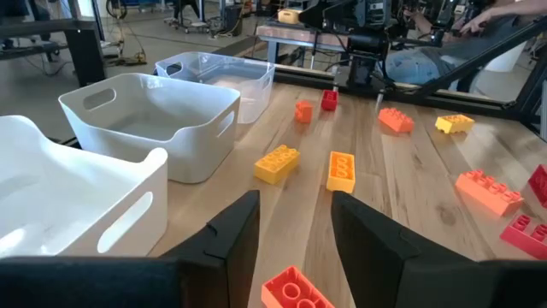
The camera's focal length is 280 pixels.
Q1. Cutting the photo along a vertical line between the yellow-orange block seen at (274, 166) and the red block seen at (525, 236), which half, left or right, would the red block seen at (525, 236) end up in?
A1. right

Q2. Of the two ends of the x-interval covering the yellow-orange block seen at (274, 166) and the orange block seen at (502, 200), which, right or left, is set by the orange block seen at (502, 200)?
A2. right

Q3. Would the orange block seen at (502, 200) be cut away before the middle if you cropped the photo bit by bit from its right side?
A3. yes

